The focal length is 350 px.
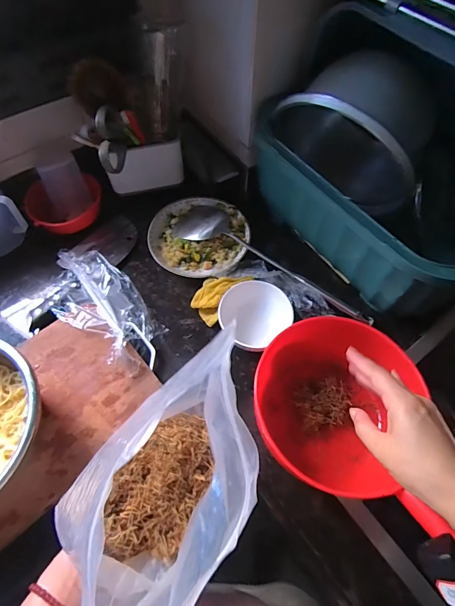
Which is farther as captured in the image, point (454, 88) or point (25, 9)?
point (454, 88)

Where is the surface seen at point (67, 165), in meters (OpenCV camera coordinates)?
(-0.279, -0.240, 0.604)

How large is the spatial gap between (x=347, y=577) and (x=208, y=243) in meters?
0.511

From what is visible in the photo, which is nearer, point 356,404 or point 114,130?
point 356,404

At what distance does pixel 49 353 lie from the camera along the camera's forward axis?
522 mm

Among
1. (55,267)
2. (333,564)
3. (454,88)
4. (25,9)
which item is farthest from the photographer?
(55,267)

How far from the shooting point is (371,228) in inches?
17.68

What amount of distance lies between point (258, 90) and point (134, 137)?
8.55 inches

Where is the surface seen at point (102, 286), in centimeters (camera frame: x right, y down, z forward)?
(-21.2, -2.9, 58.6)

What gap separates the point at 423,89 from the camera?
0.458 metres

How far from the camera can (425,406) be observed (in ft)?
0.943

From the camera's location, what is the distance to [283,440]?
1.617ft

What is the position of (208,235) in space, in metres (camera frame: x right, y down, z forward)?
(-0.033, -0.118, 0.606)

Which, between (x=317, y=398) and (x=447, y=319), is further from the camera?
(x=447, y=319)

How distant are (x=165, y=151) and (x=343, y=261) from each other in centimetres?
38.7

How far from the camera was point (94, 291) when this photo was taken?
1.895ft

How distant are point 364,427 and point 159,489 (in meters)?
0.191

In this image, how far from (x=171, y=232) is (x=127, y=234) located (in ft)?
0.285

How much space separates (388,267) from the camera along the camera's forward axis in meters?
0.463

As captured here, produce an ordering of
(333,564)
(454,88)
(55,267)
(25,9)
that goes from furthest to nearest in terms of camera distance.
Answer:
(55,267) > (454,88) > (25,9) > (333,564)

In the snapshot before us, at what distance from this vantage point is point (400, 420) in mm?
287

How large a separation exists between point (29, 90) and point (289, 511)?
2.340 ft

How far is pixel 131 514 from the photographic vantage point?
0.296 meters
